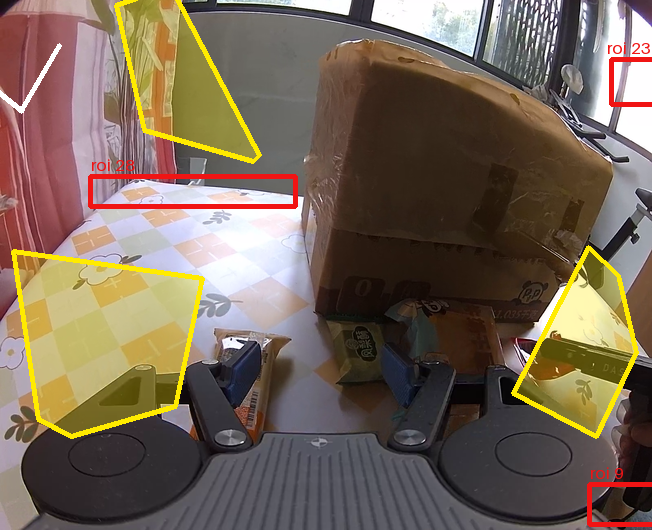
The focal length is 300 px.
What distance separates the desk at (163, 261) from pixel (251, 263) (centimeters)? Best guess: 9.9cm.
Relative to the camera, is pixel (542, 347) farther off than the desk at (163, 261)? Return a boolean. false
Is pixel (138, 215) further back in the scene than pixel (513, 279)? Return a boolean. true
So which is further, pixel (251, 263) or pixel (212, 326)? Pixel (251, 263) lies farther out.
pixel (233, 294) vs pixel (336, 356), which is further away The more distant is pixel (233, 294).
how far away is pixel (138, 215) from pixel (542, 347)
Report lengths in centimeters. Looks like 51.4cm.
